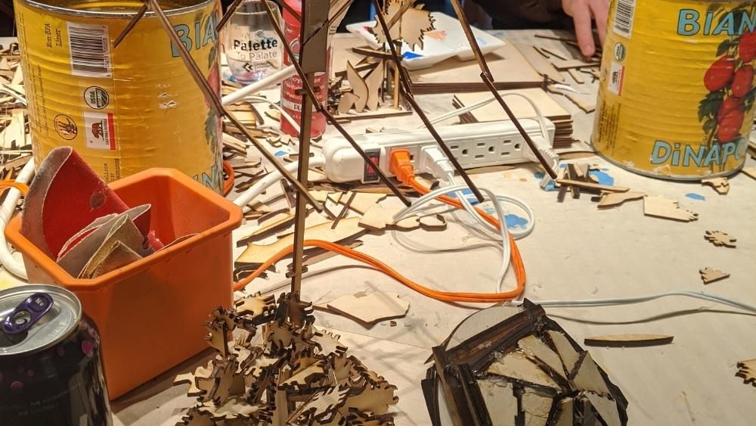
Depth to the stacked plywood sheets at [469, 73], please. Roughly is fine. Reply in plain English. Along the camera's viewing axis, the stacked plywood sheets at [469, 73] are 143 centimeters out.
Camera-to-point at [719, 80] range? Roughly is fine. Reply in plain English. The distance between the lens and the point at [719, 80] is 114 centimeters.
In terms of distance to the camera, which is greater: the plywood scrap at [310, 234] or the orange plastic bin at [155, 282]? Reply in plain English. Of the plywood scrap at [310, 234] and the orange plastic bin at [155, 282], the one farther from the camera is the plywood scrap.
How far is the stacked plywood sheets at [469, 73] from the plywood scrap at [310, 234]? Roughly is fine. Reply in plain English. The Euclidean distance from the stacked plywood sheets at [469, 73] to the plywood scrap at [310, 234] measures 43 centimeters.
